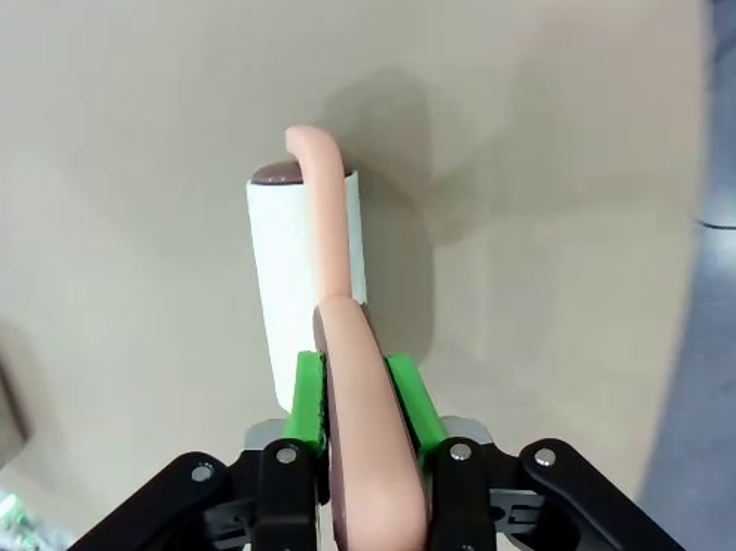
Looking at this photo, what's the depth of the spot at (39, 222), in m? 0.326 m.
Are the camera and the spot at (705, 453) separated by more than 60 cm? Yes.
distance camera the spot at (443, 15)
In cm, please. 19.1 cm.
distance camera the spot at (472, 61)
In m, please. 0.194 m.
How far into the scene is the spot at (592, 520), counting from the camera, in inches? 3.4 in.
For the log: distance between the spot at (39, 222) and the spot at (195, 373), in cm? 15.7 cm.
